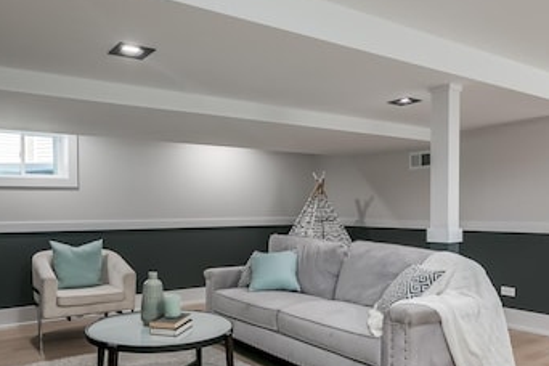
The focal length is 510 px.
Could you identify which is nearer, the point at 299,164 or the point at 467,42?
the point at 467,42

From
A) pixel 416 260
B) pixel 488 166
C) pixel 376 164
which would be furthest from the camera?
pixel 376 164

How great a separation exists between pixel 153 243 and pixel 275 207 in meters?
1.99

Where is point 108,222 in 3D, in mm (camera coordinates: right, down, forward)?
(-1877, 446, 5553)

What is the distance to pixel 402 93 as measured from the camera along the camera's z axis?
3.99 m

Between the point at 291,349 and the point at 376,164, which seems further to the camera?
the point at 376,164

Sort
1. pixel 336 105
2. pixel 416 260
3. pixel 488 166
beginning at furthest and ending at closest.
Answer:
pixel 488 166 → pixel 336 105 → pixel 416 260

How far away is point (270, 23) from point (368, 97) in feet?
5.85

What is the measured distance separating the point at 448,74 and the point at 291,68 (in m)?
1.02

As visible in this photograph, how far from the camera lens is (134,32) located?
103 inches

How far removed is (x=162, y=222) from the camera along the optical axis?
19.7 ft

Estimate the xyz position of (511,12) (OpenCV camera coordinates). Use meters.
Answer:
(1.27, -0.91, 2.90)

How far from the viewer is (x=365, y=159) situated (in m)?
7.07

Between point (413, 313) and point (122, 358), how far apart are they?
2.33m

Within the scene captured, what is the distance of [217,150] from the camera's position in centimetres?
660

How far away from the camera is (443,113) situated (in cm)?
374

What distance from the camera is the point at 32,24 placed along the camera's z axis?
2461 mm

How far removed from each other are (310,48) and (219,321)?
5.80 feet

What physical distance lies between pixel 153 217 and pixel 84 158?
106 centimetres

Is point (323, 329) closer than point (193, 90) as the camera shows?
Yes

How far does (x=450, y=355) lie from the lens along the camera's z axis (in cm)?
293

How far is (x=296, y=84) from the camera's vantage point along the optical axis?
3707mm

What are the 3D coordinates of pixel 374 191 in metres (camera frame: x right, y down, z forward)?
(1.33, 0.13, 6.92)
